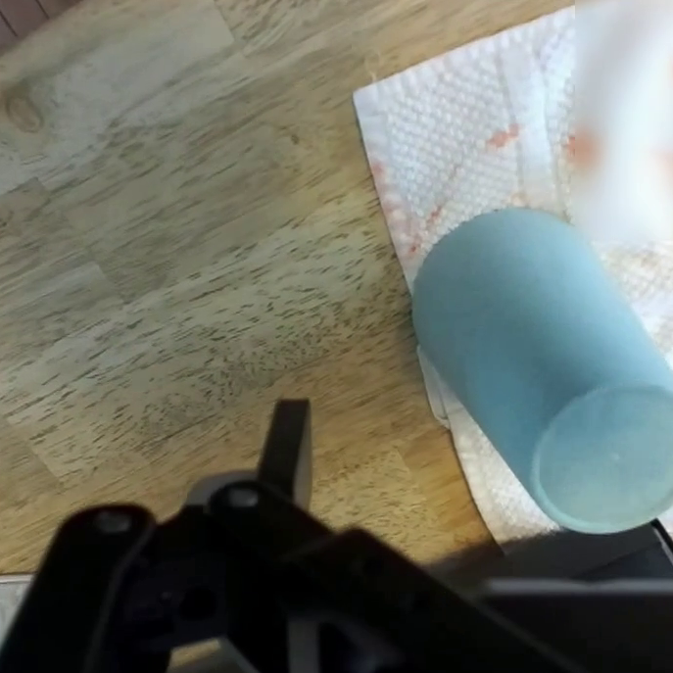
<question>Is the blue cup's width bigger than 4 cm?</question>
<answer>Yep.</answer>
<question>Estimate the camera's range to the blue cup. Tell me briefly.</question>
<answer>Around 22.5 cm.</answer>
